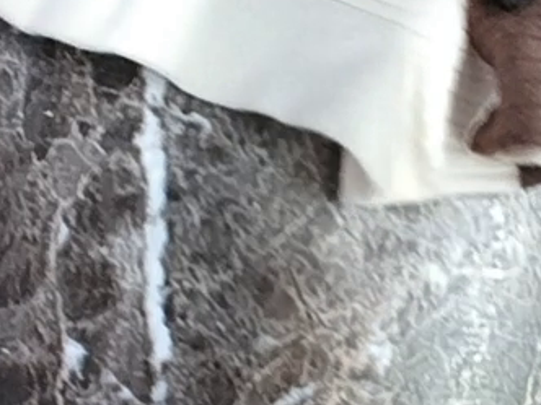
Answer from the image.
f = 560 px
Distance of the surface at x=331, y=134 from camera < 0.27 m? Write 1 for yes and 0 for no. 1
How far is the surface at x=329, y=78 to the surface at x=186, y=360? It's about 0.08 m.
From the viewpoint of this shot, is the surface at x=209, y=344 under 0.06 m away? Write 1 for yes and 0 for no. 0
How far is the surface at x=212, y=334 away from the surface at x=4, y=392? Approximately 0.06 m.
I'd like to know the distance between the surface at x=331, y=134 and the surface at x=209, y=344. The distance is about 0.06 m.
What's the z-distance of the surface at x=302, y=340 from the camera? Looks like 0.14 m.
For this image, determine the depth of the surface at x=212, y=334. Roughly 0.14 m.
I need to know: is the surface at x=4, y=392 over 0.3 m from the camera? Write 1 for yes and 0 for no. 0
